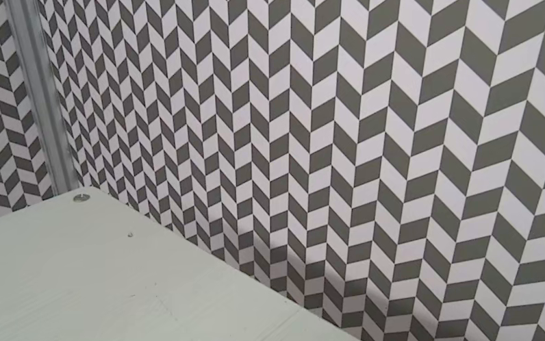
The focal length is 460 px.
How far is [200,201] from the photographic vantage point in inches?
21.77

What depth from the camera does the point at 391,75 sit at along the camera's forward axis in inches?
14.28

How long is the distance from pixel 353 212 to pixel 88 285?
9.52 inches

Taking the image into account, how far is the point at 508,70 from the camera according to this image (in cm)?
31.5

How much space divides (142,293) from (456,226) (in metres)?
0.244

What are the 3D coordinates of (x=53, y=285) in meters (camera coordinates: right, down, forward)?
(-0.132, 0.066, 0.264)

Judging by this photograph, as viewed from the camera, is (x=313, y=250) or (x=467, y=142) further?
(x=313, y=250)

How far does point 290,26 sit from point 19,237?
265mm

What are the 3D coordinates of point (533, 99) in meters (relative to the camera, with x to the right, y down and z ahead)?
(0.166, -0.040, 0.310)

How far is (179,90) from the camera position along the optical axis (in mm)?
515

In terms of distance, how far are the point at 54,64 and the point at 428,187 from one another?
551mm

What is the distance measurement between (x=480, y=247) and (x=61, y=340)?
0.301 meters

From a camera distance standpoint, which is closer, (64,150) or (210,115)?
(210,115)

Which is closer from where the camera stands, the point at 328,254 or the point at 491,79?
the point at 491,79

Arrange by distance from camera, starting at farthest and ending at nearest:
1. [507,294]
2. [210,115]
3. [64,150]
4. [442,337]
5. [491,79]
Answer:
[64,150] → [210,115] → [442,337] → [507,294] → [491,79]

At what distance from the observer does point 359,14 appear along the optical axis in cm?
36.6

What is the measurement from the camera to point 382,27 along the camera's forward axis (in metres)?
0.357

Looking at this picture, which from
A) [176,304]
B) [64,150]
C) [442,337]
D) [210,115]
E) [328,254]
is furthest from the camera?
[64,150]

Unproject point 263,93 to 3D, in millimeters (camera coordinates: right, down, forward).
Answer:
(-8, -64, 443)

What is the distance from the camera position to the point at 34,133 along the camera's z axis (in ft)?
2.325

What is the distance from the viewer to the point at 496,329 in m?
0.366

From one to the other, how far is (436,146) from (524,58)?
7.7cm

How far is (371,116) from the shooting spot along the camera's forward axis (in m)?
0.382
